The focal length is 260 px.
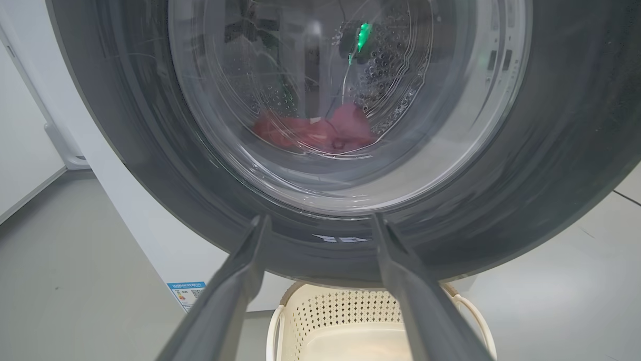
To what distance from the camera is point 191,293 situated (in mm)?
423

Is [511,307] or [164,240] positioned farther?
[511,307]

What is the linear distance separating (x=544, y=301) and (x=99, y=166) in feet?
2.545

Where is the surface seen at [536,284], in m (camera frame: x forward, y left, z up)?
(0.543, -0.454, -0.220)

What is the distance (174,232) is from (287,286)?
0.195 m

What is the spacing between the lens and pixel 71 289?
0.532m

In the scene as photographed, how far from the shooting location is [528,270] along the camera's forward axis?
574mm

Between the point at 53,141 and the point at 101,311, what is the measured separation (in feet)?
2.292

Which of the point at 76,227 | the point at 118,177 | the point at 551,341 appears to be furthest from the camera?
the point at 76,227

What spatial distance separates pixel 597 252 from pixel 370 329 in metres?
0.610

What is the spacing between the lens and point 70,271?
1.875 feet

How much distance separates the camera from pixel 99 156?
27.2 centimetres

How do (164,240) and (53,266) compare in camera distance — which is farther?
(53,266)

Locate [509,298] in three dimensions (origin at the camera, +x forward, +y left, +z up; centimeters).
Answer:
(51.8, -37.6, -23.6)

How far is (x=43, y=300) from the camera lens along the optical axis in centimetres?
51.0

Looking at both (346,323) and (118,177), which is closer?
(118,177)

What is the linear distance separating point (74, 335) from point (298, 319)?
16.94 inches

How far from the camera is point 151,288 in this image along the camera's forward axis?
53.7 centimetres

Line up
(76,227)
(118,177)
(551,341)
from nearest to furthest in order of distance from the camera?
(118,177) → (551,341) → (76,227)

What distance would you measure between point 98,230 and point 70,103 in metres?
0.608

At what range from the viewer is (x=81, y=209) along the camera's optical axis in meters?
0.752

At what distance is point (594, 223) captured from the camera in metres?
0.693

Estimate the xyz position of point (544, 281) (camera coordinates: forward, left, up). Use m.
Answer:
(0.550, -0.479, -0.216)
